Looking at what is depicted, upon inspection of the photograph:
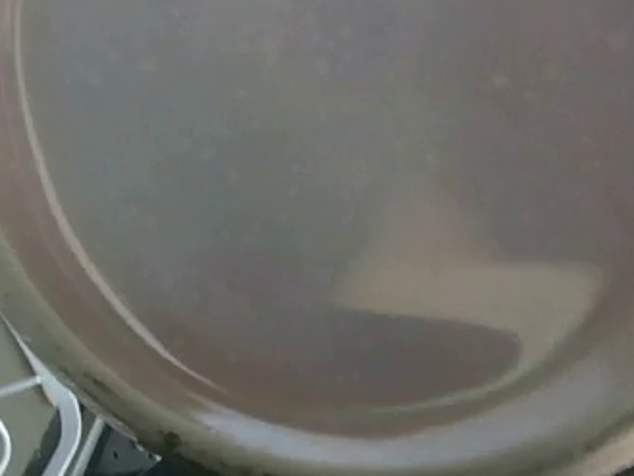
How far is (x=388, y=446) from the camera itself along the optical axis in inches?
2.97

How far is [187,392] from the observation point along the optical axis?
0.259 ft

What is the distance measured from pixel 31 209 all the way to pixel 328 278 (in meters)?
0.03

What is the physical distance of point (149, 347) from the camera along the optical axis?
0.264ft

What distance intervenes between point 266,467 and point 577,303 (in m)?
0.04

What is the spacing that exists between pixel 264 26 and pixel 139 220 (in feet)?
0.08

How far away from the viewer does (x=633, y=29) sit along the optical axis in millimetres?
77

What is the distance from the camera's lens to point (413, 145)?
0.08 meters

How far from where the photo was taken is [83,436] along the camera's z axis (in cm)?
57.5

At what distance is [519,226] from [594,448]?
24mm

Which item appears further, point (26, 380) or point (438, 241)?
point (26, 380)

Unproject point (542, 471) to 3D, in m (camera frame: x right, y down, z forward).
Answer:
(0.022, 0.023, 0.073)

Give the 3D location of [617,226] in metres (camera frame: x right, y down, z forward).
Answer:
(0.032, -0.001, 0.080)

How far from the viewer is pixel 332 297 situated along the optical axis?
79 millimetres

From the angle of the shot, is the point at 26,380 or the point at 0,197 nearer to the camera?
the point at 0,197

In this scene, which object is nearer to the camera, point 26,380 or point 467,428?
point 467,428

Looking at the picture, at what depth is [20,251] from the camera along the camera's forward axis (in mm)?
79

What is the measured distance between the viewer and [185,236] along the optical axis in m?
0.08

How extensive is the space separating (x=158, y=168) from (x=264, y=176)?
1.1cm

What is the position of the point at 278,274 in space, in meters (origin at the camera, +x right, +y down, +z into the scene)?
(-0.004, 0.004, 0.079)
